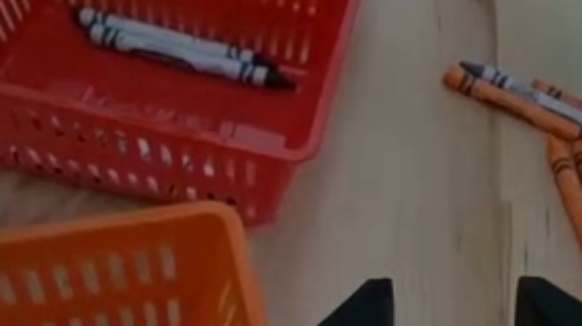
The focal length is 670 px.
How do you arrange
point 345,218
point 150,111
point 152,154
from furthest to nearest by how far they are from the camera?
point 150,111 → point 345,218 → point 152,154

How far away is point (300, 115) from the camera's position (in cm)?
29.3

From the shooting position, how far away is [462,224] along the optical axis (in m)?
0.264

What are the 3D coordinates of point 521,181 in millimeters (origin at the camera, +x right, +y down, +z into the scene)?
(101, 8, 283)

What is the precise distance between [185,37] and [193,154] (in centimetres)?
9.7

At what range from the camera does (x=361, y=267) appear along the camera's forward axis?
0.809ft

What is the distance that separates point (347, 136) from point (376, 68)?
48 millimetres

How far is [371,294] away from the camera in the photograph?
98 millimetres

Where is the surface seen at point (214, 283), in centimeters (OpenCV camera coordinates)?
(-2.1, 3.5, 19.6)

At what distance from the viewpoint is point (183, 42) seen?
0.301 metres

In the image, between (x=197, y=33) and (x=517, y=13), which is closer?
(x=197, y=33)

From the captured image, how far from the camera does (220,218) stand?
0.186 m

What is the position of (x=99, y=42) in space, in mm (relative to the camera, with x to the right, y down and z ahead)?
(-80, -51, 303)

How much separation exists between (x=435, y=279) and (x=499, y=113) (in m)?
0.103

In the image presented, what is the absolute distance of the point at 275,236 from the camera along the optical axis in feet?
0.828

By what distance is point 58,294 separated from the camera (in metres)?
0.194

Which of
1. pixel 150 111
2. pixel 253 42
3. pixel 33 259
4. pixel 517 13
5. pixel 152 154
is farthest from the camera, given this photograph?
pixel 517 13

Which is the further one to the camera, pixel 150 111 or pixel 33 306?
pixel 150 111

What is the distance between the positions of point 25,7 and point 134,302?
0.525 ft

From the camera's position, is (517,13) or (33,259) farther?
(517,13)

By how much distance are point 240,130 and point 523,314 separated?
0.202 metres

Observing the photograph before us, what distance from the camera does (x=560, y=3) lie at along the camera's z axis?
37.5 cm

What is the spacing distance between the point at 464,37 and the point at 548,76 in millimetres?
48
